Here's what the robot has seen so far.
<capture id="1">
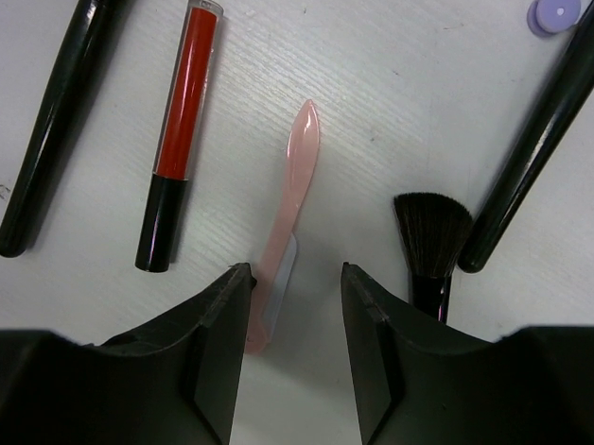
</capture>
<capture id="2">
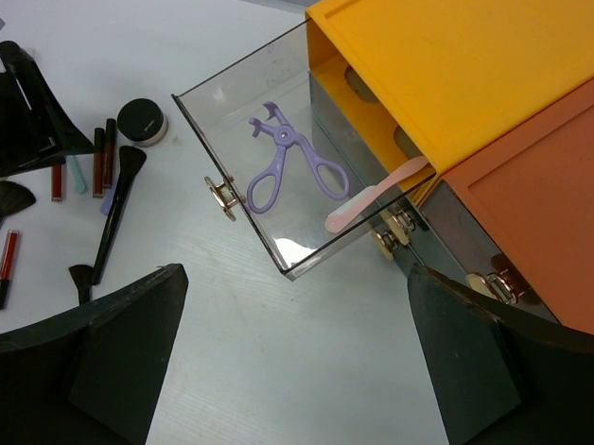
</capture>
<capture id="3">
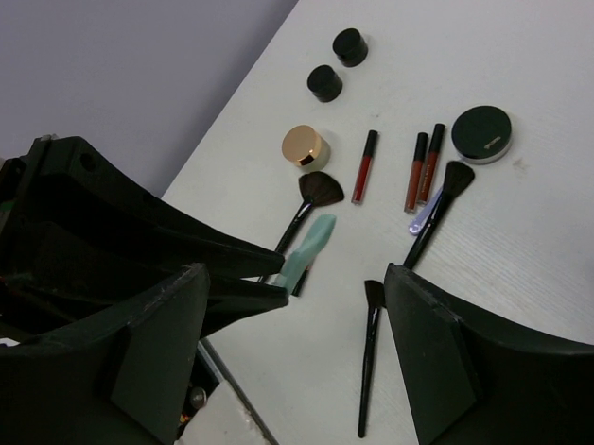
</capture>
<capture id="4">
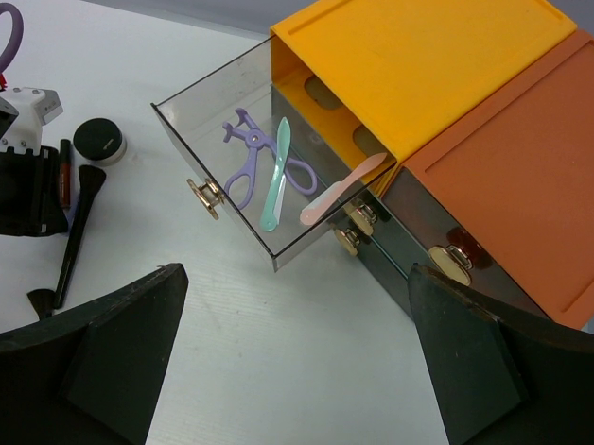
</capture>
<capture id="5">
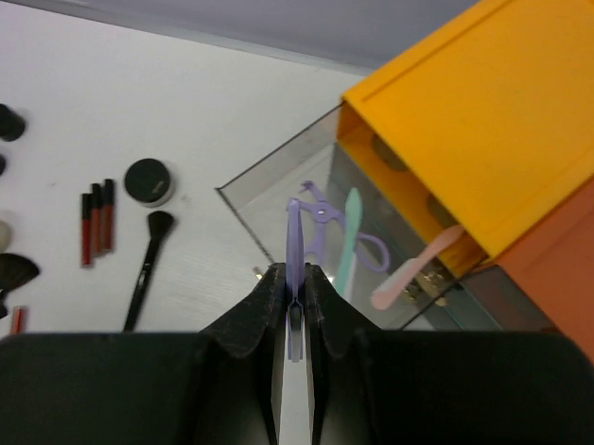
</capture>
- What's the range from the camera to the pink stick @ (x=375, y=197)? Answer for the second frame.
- about 30.0 centimeters
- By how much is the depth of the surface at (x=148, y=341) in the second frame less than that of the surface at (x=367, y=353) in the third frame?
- 31.7 centimeters
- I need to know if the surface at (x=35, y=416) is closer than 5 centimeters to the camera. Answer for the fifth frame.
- yes
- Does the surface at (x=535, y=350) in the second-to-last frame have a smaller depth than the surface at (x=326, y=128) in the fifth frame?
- yes
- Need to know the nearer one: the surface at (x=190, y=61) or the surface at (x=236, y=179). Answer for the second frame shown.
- the surface at (x=236, y=179)
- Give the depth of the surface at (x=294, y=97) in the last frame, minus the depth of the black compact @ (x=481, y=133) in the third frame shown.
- 14.3 centimeters
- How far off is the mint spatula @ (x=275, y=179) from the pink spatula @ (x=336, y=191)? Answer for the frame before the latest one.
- about 5.5 centimeters
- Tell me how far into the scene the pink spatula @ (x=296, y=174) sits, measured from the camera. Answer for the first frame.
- about 14.7 centimeters
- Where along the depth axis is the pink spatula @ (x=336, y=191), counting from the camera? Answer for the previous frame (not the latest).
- about 33.6 centimeters
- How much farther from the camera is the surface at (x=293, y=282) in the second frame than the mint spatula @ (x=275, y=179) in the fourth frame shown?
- 12.4 centimeters
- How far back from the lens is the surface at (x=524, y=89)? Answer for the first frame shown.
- about 14.0 centimeters
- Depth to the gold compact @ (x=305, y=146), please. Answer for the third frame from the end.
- about 50.8 centimeters
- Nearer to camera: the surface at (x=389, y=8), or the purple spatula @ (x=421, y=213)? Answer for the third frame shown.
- the purple spatula @ (x=421, y=213)
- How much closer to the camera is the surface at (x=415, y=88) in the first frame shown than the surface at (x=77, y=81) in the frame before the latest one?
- 41.5 centimeters
